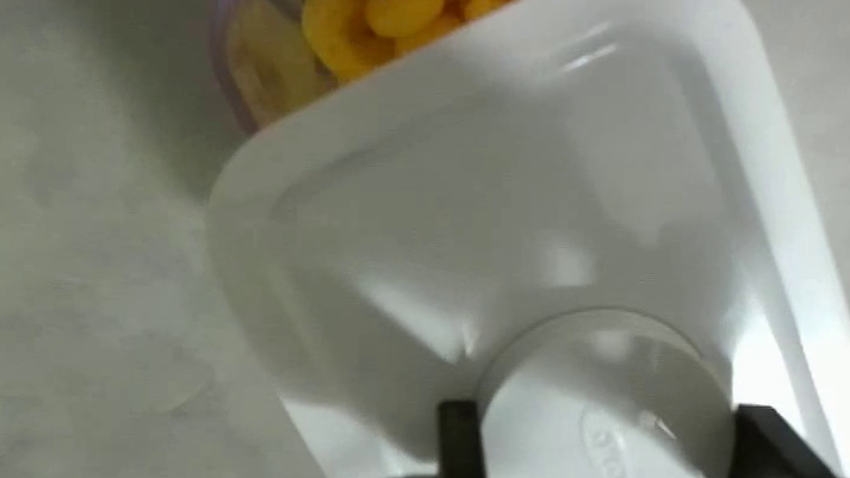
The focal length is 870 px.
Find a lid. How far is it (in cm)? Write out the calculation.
Location: (546, 175)
Endpoints: (327, 475), (821, 233)
Span in the image = sqrt((821 - 327)**2 + (475 - 233)**2) = 550 px
True span ~ 10.7 cm
Depth = focal length * true span / span in the image = 870 * 10.7 / 550 = 16.9 cm
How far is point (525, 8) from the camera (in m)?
0.148
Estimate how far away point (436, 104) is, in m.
0.153
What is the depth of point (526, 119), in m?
0.154
